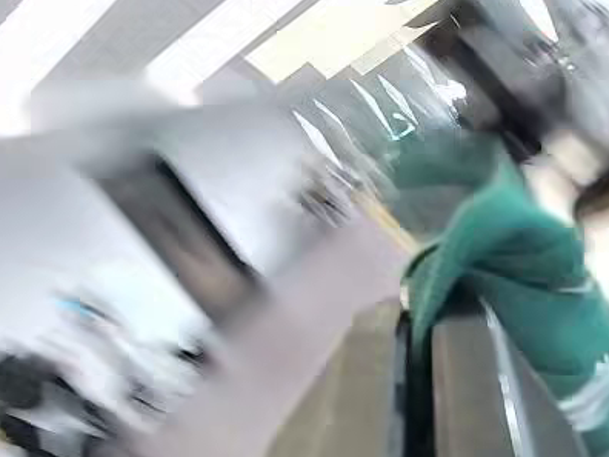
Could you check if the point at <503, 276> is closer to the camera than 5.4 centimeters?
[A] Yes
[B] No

B

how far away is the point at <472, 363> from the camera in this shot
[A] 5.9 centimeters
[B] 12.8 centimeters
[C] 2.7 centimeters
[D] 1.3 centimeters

A

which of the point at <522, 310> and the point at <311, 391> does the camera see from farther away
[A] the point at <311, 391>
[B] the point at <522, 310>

B

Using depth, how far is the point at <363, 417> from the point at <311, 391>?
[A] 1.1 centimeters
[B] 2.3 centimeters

A

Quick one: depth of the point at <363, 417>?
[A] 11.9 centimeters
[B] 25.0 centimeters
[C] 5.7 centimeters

C

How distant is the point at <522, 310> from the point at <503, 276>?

0.9 centimeters

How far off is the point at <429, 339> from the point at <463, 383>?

1.3 centimeters

